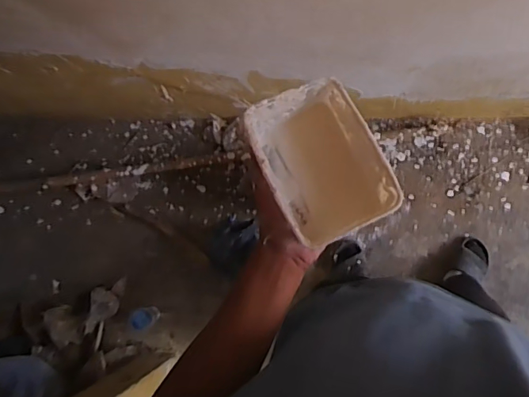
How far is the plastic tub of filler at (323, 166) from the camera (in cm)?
51.2
